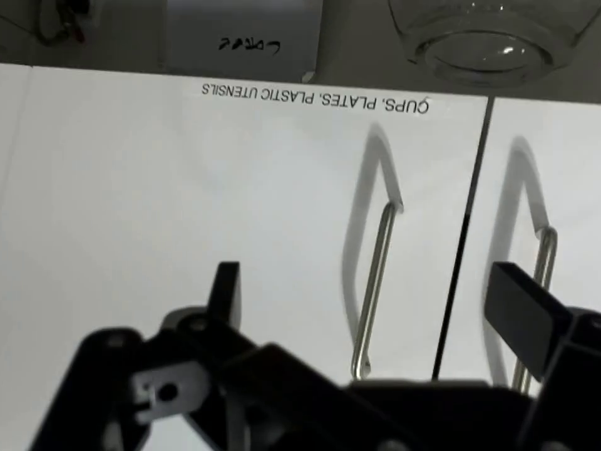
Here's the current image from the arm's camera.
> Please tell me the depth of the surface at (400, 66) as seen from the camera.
62.5 cm
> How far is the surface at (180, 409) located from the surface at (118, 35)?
83.5 cm
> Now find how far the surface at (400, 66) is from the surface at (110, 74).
38.9 cm
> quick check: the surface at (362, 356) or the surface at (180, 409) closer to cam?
the surface at (180, 409)
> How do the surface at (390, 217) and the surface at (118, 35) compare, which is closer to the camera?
the surface at (390, 217)
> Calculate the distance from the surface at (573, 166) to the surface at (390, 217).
10.5 cm
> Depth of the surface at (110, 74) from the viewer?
38.7 cm
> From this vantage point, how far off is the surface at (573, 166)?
27.0 cm
